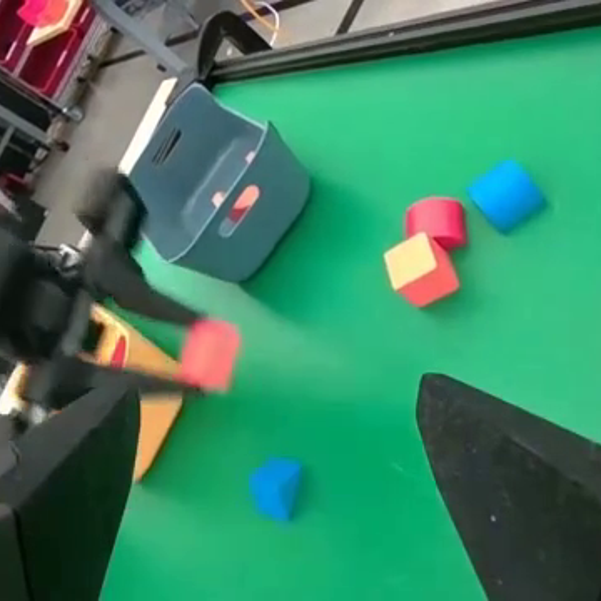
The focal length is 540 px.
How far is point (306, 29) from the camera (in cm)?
221.0
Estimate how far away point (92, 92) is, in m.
3.924
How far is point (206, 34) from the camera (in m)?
0.669
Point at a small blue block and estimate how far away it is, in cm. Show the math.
Pixel: (506, 194)
Edge pixels: (489, 172), (523, 220)
Size in pixels = √((523 − 489)² + (220 − 172)²) = 59 px
Actual size ≈ 3.4 cm
Depth = focal length × actual size / size in pixels = 540 × 3.4 / 59 = 31.1 cm
